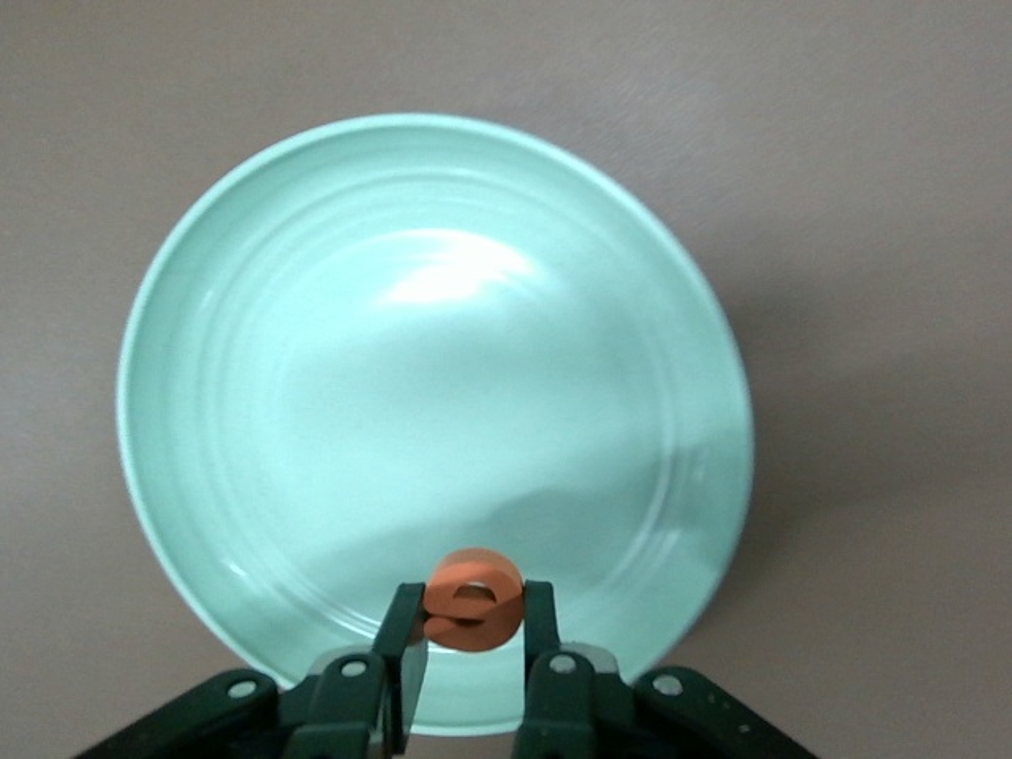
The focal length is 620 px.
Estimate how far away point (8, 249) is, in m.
0.217
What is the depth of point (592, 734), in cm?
9.1
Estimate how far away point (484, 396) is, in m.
0.202
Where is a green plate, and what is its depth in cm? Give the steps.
Position in the image: (427, 366)
Edge pixels: (117, 404), (748, 392)
Apparent size = √((748 − 117)² + (404 − 392)²) = 631 px
Actual size ≈ 19.4 cm
Distance from the camera = focal length × actual size ÷ apparent size = 620 × 19.4 ÷ 631 = 19.1 cm
